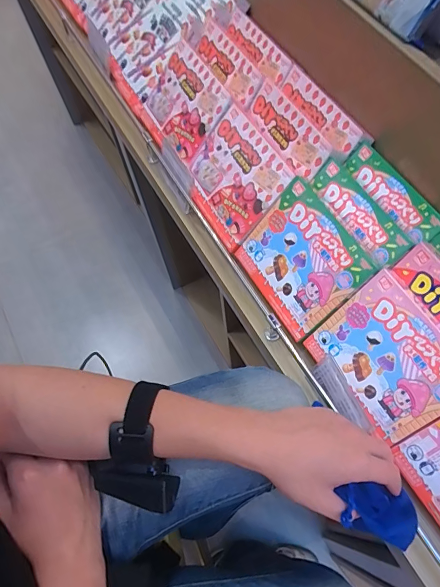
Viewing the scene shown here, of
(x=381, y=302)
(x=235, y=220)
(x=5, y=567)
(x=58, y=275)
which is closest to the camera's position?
(x=5, y=567)

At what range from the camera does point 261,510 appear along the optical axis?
0.913m

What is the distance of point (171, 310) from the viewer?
50.34 inches

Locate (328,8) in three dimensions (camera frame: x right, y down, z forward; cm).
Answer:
(15.1, -37.4, 57.5)

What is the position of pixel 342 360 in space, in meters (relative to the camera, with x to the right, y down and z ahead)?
(0.140, 0.079, 0.416)

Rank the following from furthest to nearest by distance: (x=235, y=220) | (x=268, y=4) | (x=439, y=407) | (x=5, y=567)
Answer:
(x=268, y=4)
(x=235, y=220)
(x=439, y=407)
(x=5, y=567)

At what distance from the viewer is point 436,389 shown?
1.141 feet

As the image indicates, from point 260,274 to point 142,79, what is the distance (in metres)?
0.439

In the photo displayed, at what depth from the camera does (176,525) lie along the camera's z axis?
0.387 meters

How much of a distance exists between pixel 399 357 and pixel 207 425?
0.211 m

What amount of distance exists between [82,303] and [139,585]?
1.121 meters

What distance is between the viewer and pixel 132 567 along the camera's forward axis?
368mm

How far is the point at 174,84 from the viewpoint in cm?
64.5

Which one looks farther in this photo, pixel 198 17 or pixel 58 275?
pixel 58 275

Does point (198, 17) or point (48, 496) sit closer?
point (48, 496)

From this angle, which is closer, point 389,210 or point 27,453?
point 27,453

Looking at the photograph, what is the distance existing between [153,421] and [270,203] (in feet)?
1.003

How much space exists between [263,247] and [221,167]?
0.139 m

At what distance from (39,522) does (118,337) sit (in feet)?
3.271

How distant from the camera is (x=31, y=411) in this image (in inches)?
12.07

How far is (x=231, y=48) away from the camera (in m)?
0.601

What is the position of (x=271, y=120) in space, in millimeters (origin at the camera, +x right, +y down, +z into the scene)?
(73, -221, 547)

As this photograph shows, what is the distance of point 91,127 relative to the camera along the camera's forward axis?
1883 millimetres
